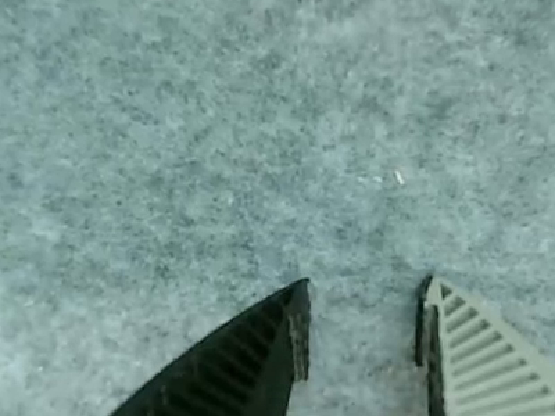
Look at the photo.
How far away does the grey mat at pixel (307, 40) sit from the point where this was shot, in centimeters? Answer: 10.7
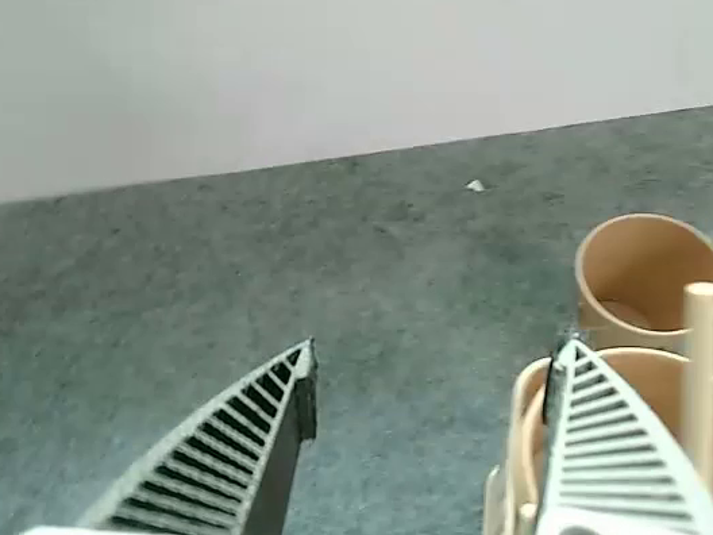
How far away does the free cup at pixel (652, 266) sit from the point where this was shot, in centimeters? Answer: 37.5
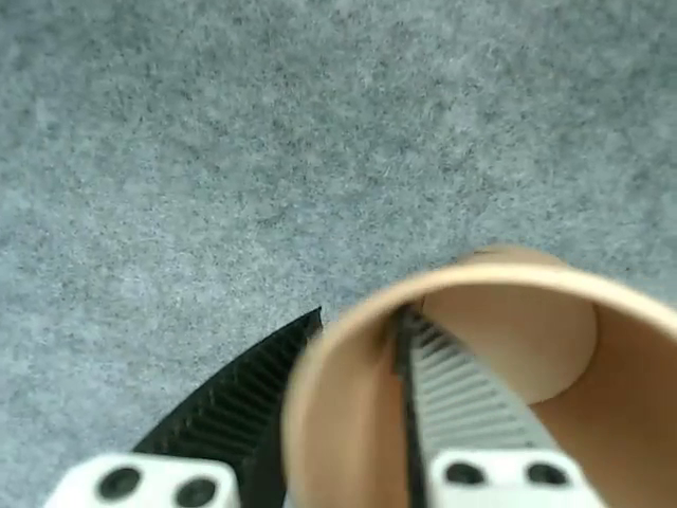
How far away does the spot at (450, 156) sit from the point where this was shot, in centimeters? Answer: 14.6
